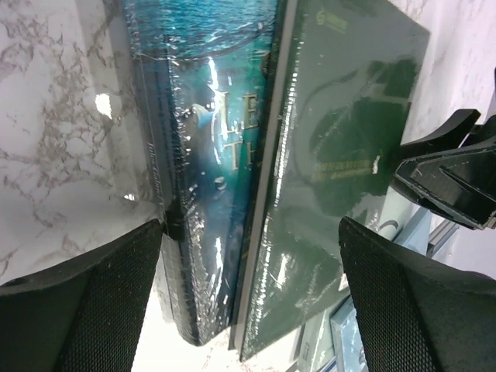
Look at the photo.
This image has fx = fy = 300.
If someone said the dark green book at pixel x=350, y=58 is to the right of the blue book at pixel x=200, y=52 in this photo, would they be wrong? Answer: No.
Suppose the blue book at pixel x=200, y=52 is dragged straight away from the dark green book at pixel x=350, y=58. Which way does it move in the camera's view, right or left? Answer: Left.
